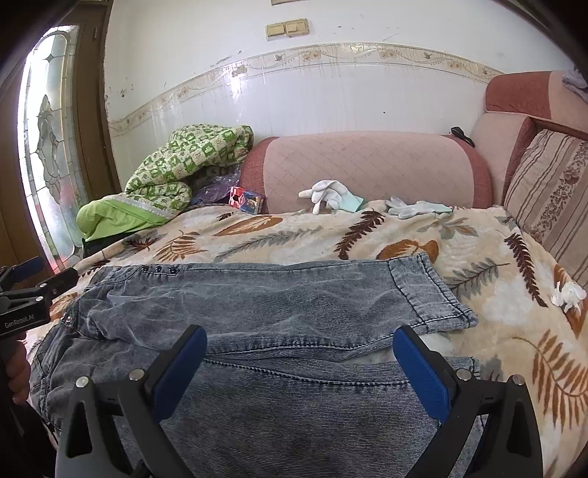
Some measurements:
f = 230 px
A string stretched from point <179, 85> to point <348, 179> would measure 935 mm.
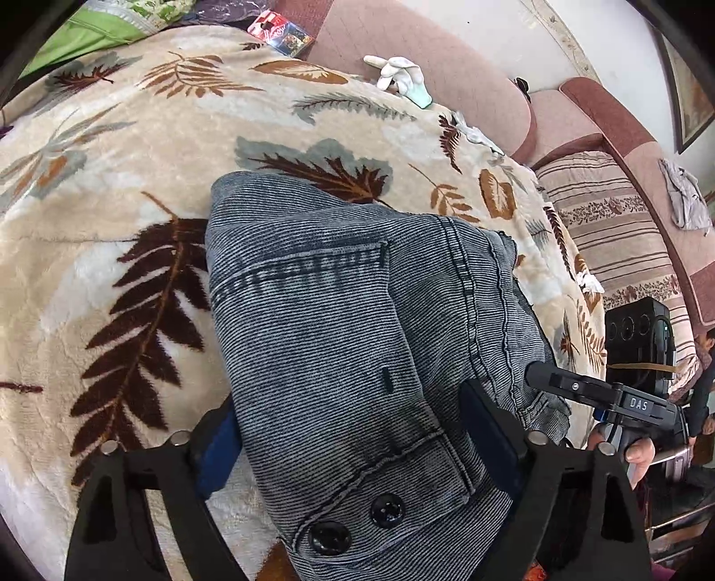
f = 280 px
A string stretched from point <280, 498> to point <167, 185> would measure 179 mm.
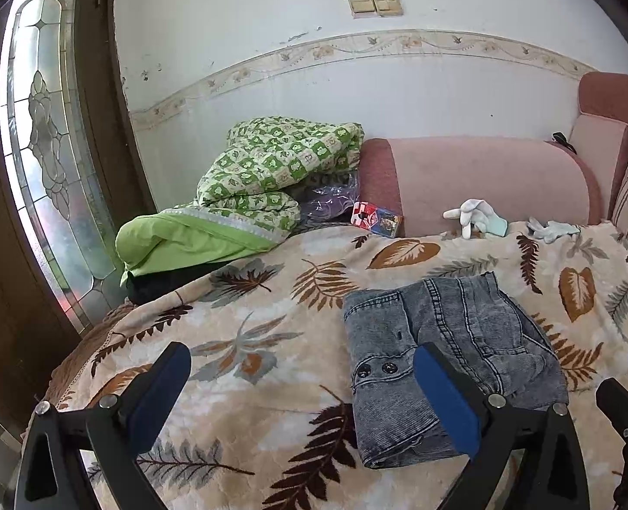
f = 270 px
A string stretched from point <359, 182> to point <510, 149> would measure 464 mm.
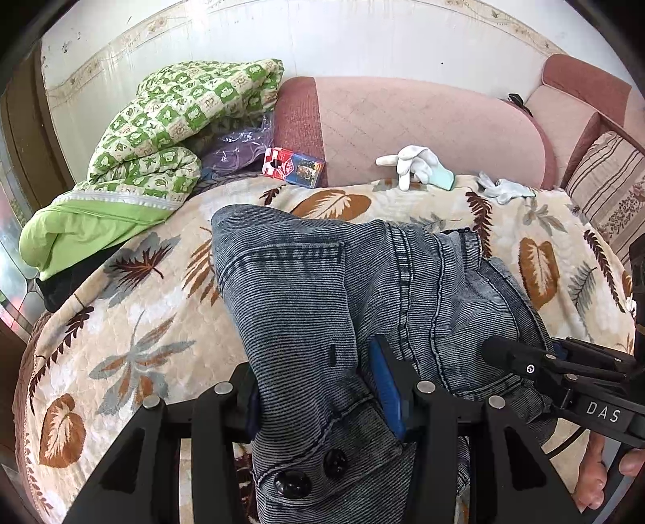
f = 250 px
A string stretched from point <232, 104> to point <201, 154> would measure 131 mm.
